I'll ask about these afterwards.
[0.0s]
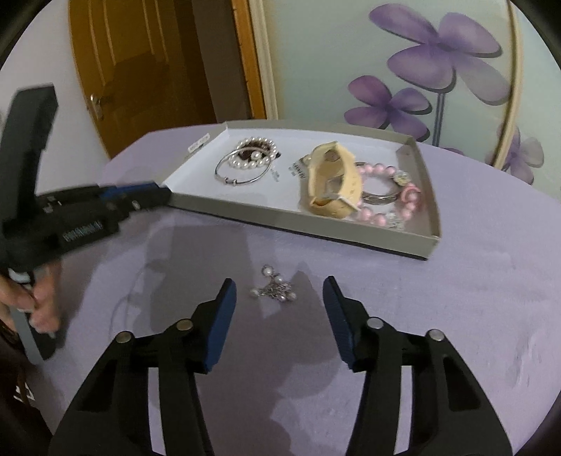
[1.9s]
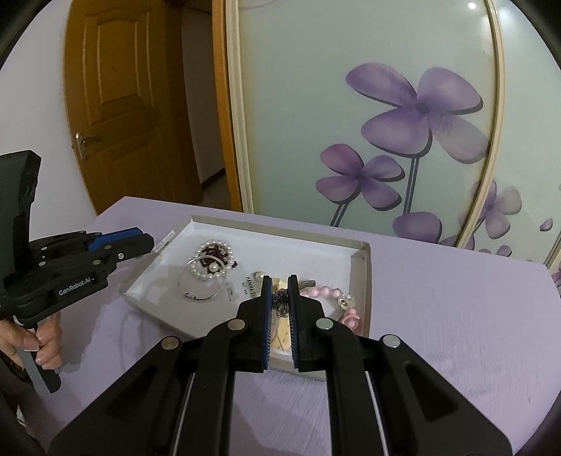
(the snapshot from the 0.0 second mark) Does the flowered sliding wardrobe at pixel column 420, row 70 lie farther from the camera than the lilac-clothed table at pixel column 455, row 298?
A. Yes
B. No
A.
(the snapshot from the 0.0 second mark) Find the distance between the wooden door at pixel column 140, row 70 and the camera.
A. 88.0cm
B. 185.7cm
A.
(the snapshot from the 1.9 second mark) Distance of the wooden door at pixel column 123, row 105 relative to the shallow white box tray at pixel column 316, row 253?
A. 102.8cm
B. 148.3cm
B.
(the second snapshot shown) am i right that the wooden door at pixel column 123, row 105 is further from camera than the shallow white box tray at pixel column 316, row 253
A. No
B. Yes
B.
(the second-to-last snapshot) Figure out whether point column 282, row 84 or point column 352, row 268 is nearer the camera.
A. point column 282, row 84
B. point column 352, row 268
B.
